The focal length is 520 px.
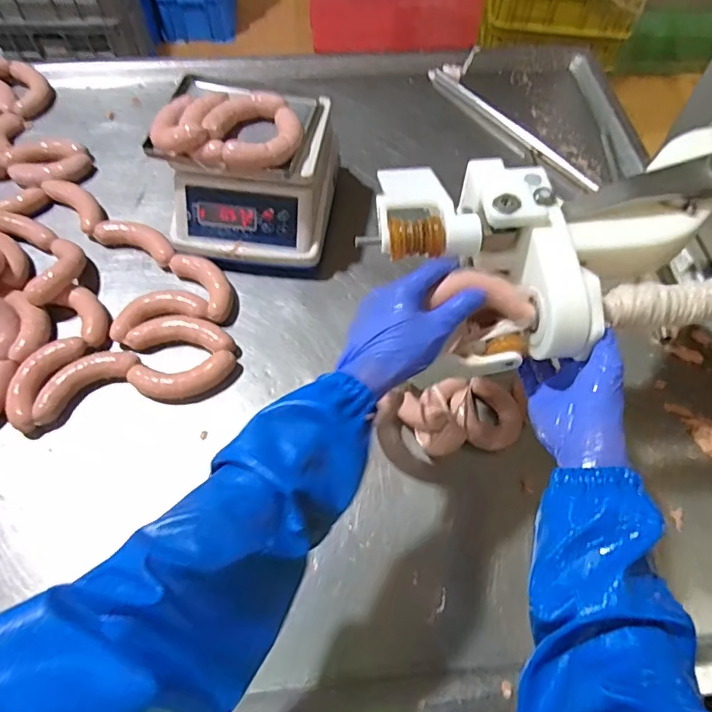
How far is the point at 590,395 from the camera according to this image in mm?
439

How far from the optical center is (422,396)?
697 mm

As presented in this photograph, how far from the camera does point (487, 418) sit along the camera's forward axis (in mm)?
707

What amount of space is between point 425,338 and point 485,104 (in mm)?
796

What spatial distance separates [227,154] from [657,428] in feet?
2.238

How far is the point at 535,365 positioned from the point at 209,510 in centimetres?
34.3

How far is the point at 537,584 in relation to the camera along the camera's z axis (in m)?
0.395

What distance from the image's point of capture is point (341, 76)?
1.054 metres

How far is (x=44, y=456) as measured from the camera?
679mm

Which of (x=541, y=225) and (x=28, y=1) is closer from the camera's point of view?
(x=541, y=225)

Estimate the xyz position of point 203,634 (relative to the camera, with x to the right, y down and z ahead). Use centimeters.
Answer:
(-9.2, 16.9, 31.7)

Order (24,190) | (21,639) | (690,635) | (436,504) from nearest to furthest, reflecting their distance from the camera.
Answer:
1. (21,639)
2. (690,635)
3. (436,504)
4. (24,190)

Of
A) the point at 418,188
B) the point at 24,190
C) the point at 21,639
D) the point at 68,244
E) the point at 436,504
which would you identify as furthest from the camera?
the point at 24,190

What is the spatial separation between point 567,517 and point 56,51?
231.8cm

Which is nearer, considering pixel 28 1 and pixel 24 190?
pixel 24 190

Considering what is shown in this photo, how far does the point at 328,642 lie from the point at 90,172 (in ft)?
2.749

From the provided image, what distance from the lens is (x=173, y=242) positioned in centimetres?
79.9

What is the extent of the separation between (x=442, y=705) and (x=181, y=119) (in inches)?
30.82

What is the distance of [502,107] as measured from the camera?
1.052 metres

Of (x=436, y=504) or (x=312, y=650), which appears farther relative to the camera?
(x=436, y=504)

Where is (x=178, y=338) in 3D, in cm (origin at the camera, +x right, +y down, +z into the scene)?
(-24.7, -2.5, 72.6)

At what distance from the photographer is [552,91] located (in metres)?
1.083

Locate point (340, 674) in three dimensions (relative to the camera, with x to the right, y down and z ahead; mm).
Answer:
(-16, 335, 548)
